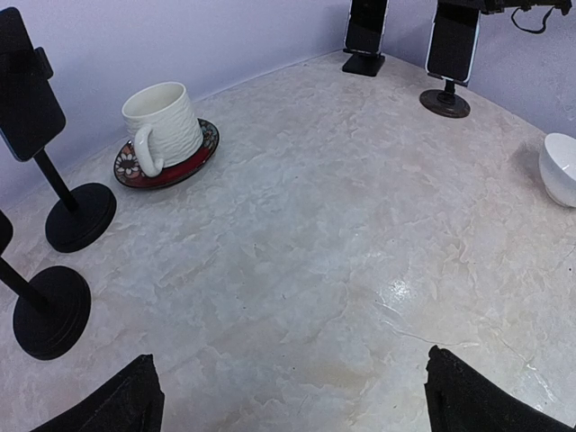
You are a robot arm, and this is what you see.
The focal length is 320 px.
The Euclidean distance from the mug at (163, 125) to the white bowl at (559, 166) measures 48.9 cm.
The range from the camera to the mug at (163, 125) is 35.8 cm.
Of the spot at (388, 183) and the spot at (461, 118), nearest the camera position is the spot at (388, 183).
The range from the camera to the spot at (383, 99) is 50.6 cm.
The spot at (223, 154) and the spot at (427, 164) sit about 27.7 cm from each other.
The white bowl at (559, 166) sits 28.3 cm from the camera.
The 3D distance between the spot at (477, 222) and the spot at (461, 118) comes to 23.6 cm.
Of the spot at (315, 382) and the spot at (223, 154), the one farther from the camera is the spot at (223, 154).
